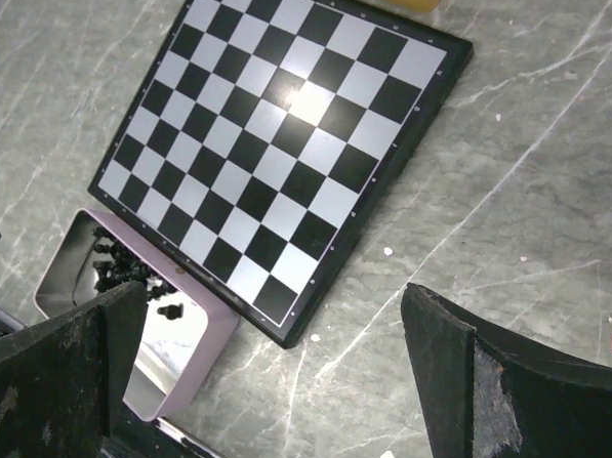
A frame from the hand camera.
[request] L/R offset to the board at 295,88 from the tips in mm? Roughly is fine.
[reply] That's 10mm right.
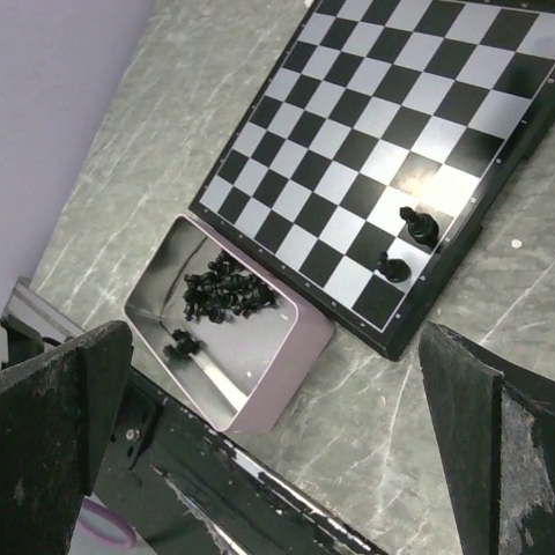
[request] L/R offset to the black pawn at 422,226 from the tips in mm? Roughly is fine.
[reply] That's 95mm right.
